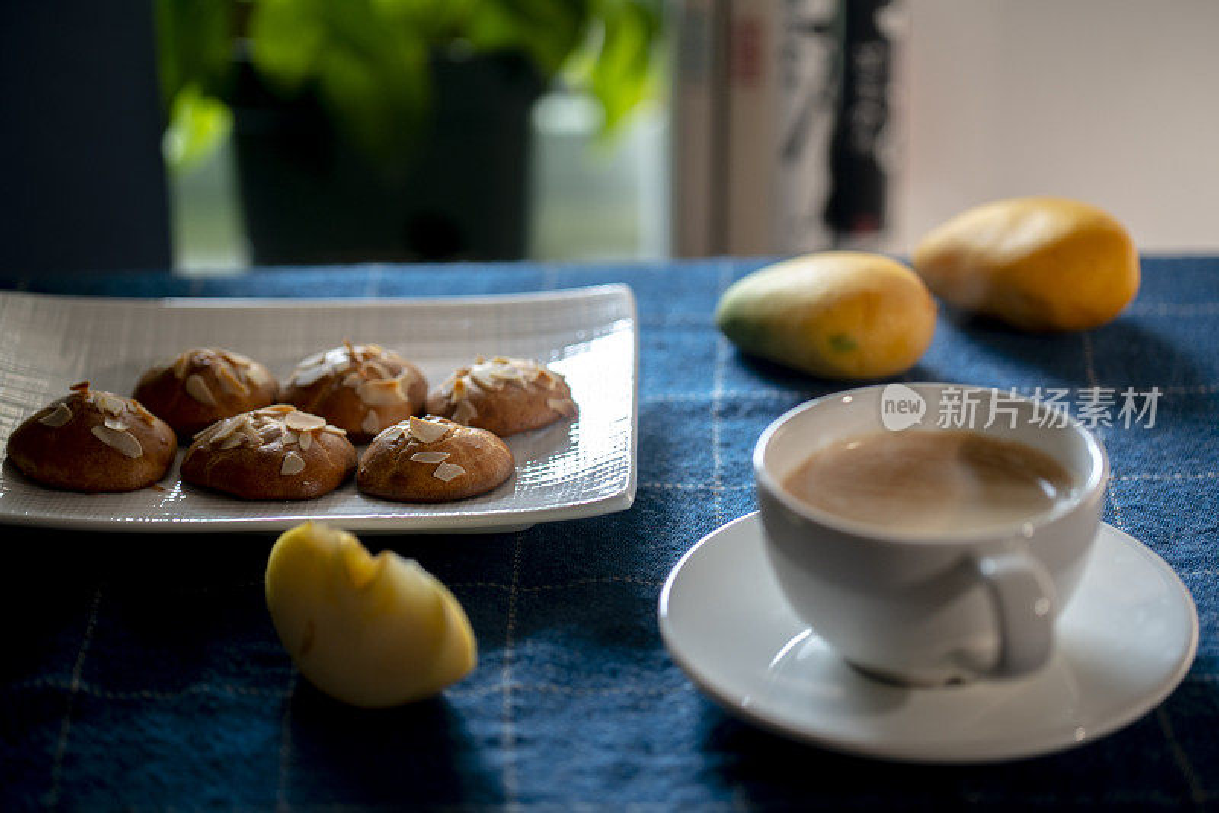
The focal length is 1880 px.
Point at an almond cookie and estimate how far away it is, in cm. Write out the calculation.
Pixel: (270, 455)
Edges: (182, 462), (354, 452)
Size in pixels = √((354 - 182)² + (462 - 452)²) = 172 px
True size ≈ 6.1 cm
Depth = focal length × true size / size in pixels = 1880 × 6.1 / 172 = 66.7 cm
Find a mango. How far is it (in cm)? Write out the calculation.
Pixel: (1033, 264)
Edges: (915, 255), (1139, 271)
Size in pixels = √((1139 - 915)² + (271 - 255)²) = 225 px
True size ≈ 9.9 cm
Depth = focal length × true size / size in pixels = 1880 × 9.9 / 225 = 82.7 cm
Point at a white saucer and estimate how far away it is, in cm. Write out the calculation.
Pixel: (930, 723)
Edges: (669, 650), (1186, 669)
Size in pixels = √((1186 - 669)² + (669 - 650)²) = 517 px
True size ≈ 14.9 cm
Depth = focal length × true size / size in pixels = 1880 × 14.9 / 517 = 54.2 cm
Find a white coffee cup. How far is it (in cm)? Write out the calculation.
Pixel: (942, 570)
Edges: (762, 512), (1082, 570)
Size in pixels = √((1082 - 762)² + (570 - 512)²) = 325 px
True size ≈ 9.0 cm
Depth = focal length × true size / size in pixels = 1880 × 9.0 / 325 = 52.1 cm
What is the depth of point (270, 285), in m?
0.93
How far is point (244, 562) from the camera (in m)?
0.64
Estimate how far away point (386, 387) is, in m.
0.72
